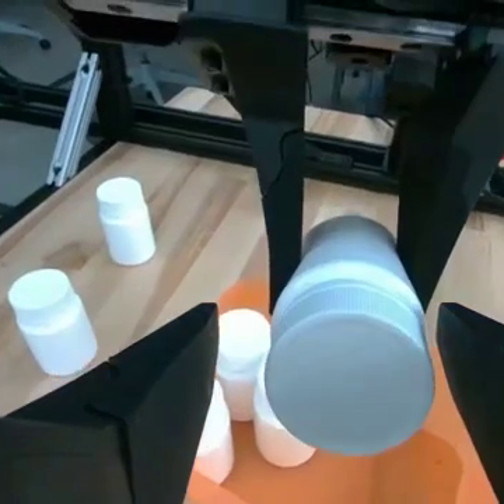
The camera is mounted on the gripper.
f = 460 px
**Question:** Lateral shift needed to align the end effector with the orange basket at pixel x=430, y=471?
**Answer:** right: 2.9in

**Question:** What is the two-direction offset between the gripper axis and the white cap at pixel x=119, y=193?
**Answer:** left: 6.0in; down: 1.3in

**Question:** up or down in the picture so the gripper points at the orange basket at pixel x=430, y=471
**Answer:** down

